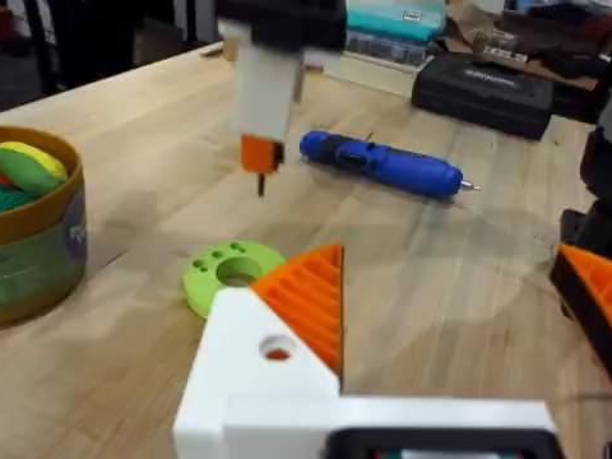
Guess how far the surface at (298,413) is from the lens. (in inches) 4
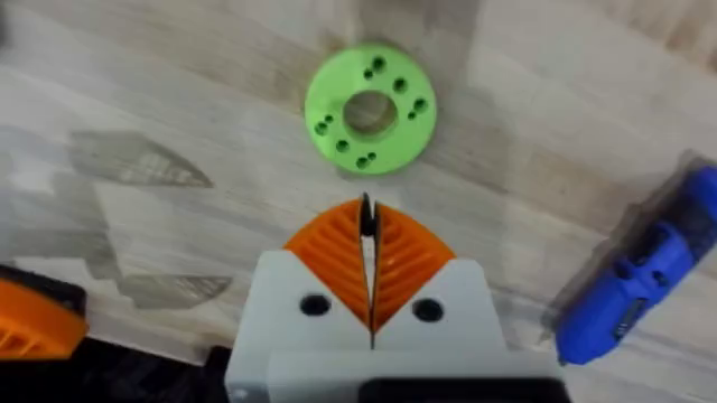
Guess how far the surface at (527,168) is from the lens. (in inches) 12
